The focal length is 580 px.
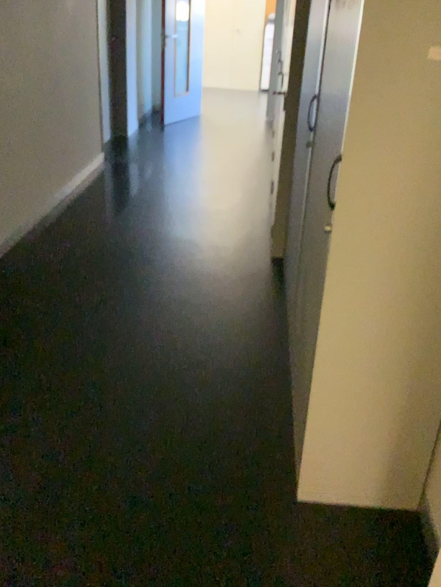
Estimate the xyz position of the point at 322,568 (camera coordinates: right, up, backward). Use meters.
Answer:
(0.30, -0.81, -1.74)

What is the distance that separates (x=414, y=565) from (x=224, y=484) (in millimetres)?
644

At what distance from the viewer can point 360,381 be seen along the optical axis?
1730 millimetres

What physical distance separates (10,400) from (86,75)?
130 inches

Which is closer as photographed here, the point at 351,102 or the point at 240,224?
the point at 351,102

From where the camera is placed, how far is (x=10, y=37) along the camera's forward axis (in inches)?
129

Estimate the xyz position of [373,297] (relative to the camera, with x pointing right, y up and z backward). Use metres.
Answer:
(0.42, -0.01, -1.58)

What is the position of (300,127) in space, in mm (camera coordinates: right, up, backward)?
(410, 855, -2955)

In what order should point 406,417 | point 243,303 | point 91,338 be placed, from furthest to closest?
1. point 243,303
2. point 91,338
3. point 406,417

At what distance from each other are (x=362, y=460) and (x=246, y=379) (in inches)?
31.0

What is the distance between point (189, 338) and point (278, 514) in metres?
1.10

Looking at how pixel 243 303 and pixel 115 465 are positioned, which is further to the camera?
pixel 243 303

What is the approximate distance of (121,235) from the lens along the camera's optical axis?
12.9 feet

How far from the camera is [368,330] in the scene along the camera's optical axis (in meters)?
1.64

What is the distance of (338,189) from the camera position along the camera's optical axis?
152 centimetres

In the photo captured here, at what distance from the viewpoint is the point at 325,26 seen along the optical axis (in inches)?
79.9

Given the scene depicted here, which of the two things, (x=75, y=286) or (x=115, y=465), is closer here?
(x=115, y=465)

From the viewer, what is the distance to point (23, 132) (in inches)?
141

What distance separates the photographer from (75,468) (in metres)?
2.08

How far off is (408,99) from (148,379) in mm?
1630

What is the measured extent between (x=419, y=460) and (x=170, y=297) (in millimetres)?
1686

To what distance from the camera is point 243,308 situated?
3.11m

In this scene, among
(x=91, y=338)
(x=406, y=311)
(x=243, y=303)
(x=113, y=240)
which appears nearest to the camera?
(x=406, y=311)
